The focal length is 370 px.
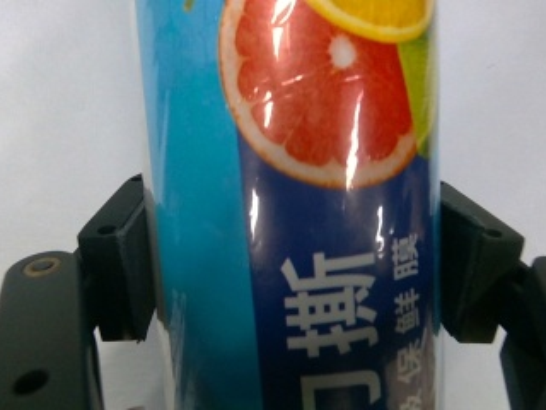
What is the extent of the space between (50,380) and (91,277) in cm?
2.9

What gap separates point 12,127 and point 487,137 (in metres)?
0.17

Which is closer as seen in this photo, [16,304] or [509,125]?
[16,304]

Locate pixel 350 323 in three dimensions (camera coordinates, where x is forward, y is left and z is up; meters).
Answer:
(0.065, -0.013, -0.021)

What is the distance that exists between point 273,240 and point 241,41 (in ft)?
0.11

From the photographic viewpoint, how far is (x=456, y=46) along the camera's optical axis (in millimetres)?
141

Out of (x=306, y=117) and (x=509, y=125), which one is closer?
(x=306, y=117)

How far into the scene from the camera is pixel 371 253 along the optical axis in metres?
0.06

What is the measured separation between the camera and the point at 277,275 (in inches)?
2.45

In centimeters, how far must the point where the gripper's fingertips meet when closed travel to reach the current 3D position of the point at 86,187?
7.1

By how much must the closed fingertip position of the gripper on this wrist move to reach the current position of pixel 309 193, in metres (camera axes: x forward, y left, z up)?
(-0.051, 0.000, 0.004)

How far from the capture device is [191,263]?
0.216 feet

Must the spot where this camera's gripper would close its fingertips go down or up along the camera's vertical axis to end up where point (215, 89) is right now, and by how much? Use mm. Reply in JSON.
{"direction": "up", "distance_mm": 21}

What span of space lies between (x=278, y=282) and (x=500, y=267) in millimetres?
48

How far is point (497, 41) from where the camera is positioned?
5.63 inches

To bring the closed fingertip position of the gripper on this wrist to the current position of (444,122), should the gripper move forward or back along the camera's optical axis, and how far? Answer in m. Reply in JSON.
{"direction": "forward", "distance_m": 0.028}

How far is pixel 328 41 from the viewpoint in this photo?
0.195 ft

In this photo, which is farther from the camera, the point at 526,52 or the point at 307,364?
the point at 526,52

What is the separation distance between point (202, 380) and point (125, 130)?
0.09 meters

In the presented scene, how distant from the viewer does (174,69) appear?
0.205 ft

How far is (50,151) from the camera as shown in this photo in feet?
0.40

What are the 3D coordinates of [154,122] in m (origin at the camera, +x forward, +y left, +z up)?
(0.068, 0.022, 0.015)

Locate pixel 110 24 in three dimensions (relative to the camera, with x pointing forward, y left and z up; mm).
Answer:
(125, 56, 62)

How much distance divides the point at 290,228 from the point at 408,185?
2.3 centimetres

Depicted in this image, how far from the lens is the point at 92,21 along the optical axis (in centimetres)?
12.5
